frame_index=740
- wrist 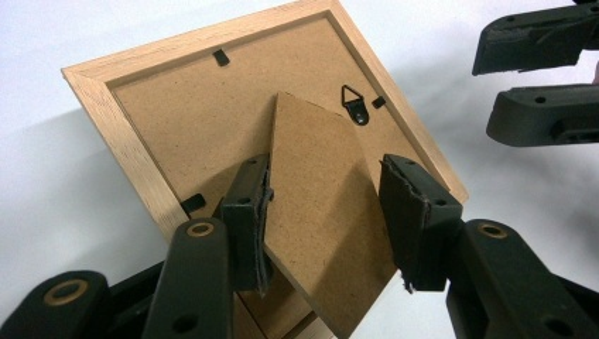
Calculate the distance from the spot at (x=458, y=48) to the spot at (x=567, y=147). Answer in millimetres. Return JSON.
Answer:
{"value_mm": 107}
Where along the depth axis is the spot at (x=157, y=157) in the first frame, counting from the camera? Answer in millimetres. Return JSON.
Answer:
{"value_mm": 93}
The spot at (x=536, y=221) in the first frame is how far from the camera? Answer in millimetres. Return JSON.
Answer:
{"value_mm": 185}
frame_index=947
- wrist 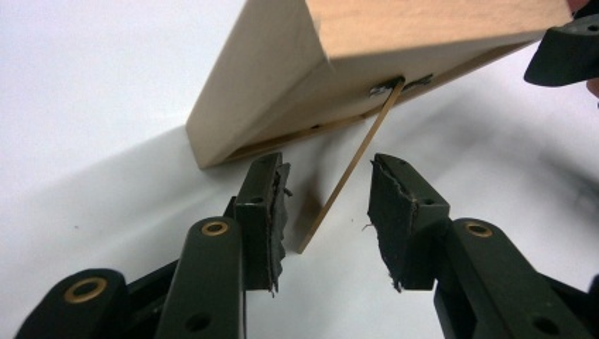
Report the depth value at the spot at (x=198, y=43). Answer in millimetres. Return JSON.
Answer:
{"value_mm": 208}
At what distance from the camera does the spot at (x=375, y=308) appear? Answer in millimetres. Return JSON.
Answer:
{"value_mm": 148}
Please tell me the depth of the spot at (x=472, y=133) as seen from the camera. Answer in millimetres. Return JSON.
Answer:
{"value_mm": 250}
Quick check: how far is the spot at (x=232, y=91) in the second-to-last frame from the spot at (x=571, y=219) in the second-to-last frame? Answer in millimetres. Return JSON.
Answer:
{"value_mm": 223}
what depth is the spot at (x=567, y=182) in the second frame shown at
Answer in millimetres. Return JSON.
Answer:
{"value_mm": 254}
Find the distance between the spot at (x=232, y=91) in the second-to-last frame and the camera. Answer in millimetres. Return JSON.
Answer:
{"value_mm": 108}
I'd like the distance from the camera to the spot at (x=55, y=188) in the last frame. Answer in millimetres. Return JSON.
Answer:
{"value_mm": 134}
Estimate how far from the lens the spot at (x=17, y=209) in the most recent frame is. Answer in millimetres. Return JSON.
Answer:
{"value_mm": 125}
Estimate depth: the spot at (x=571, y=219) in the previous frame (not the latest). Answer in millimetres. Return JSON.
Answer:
{"value_mm": 194}
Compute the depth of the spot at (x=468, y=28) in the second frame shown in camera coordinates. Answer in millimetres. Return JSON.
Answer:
{"value_mm": 84}
